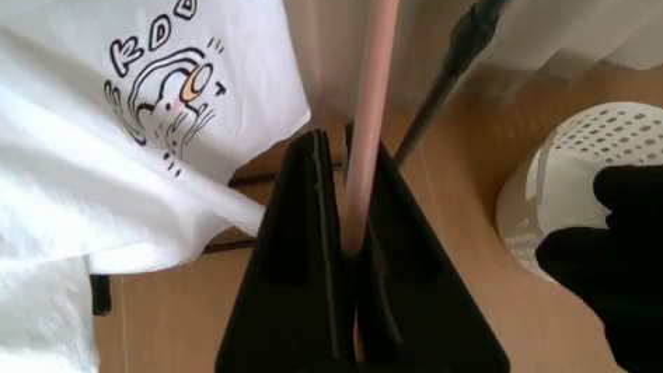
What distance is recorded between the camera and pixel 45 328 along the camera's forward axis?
0.36m

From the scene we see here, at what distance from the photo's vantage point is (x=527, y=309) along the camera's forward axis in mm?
1153

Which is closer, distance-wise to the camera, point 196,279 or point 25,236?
point 25,236

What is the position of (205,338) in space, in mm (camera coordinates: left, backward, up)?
(312, -1129, -376)

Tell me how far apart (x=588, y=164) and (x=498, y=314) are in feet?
1.44

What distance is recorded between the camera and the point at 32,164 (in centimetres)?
29.4

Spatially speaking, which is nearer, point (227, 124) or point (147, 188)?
point (147, 188)

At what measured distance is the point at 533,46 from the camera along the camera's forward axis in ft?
3.22

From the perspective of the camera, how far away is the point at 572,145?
44.56 inches

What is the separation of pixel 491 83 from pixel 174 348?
1037mm

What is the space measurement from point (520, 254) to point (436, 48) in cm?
50.6

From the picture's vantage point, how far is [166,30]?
14.90 inches

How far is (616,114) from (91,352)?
1019 mm

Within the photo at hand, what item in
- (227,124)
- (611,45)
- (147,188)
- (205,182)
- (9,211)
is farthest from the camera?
(611,45)

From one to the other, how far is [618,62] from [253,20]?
114.4 cm

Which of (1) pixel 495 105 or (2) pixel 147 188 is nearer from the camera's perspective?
(2) pixel 147 188

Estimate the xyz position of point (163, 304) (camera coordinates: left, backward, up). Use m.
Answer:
(0.425, -1.143, -0.299)

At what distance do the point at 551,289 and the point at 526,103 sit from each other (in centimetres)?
48.9

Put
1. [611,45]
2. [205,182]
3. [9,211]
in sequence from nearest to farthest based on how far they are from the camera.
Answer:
[9,211], [205,182], [611,45]

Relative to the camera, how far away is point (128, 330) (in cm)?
112.9

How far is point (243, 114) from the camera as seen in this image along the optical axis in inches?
26.50

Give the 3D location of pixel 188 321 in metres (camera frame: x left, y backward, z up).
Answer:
(0.357, -1.136, -0.338)

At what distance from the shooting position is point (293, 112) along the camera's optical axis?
0.84 metres
